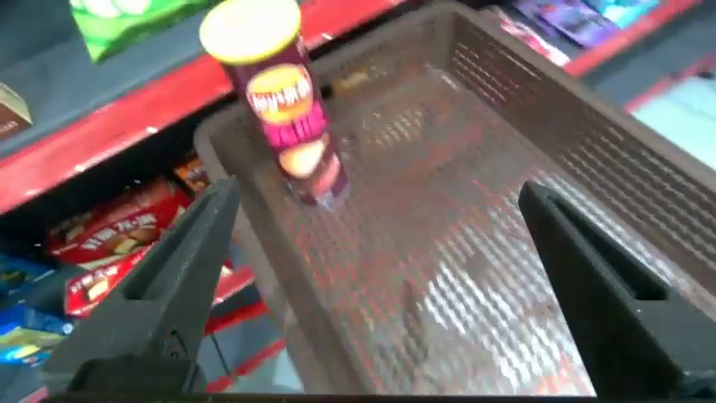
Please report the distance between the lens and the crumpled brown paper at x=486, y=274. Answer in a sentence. I can't answer that: there isn't a crumpled brown paper in the photo.
Measure the spot at pixel x=293, y=338 to the spot at pixel x=521, y=233, straight line. Answer in a sentence. The distance is about 10.5 in.
Is the perforated cart tray at x=526, y=279 less than 10 in from the camera? (yes/no) no
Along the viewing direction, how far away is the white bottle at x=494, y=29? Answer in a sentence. I don't see the white bottle anywhere in the frame.
